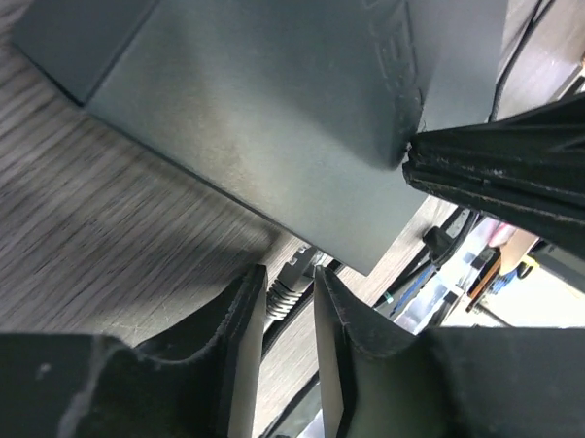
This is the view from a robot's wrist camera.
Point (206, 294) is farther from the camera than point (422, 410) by 0.096 meters.
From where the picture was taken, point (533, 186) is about 0.101 meters away.
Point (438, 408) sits 0.035 meters from the camera.
